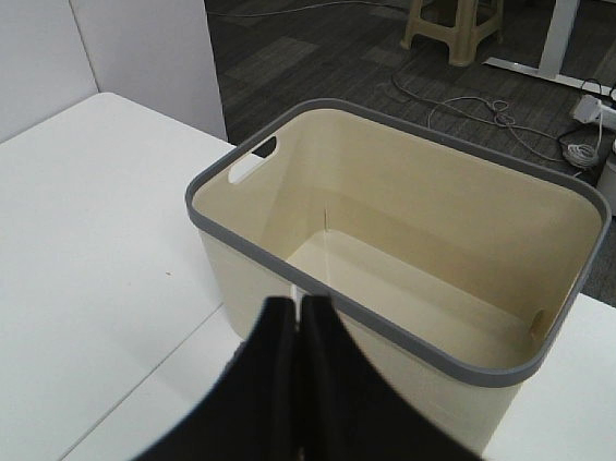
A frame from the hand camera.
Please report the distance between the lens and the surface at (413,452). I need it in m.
0.066 metres.

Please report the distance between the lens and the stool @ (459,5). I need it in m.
2.496 metres.

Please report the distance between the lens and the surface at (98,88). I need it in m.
1.152 metres.

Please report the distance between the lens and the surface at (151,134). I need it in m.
1.003 metres.

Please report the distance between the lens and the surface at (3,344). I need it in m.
0.682 metres.

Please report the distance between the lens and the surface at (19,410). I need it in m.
0.618 metres.

